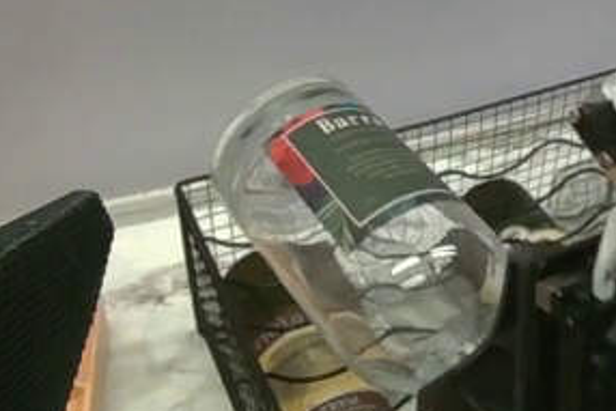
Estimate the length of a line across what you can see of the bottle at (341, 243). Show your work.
Physical span ≈ 8.7 cm
Endpoints: (287, 287), (432, 171)
Span in the image = sqrt((432 - 287)^2 + (287 - 171)^2) = 186 px
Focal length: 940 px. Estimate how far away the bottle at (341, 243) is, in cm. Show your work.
Depth = focal length * physical span / span in the image = 940 * 8.7 / 186 = 44.0 cm
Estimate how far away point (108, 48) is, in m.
0.73
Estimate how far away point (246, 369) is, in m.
0.52
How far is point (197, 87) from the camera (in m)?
0.78
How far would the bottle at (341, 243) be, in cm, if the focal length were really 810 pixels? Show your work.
Depth = focal length * physical span / span in the image = 810 * 8.7 / 186 = 37.9 cm
